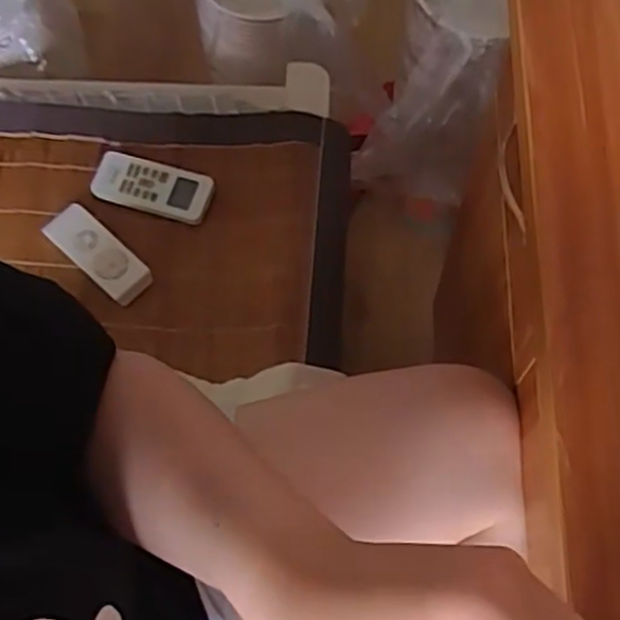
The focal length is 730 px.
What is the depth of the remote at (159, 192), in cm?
80.4
